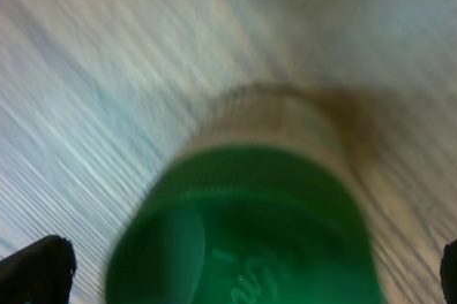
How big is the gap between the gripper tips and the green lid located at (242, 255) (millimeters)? 7 millimeters from the fingertips.
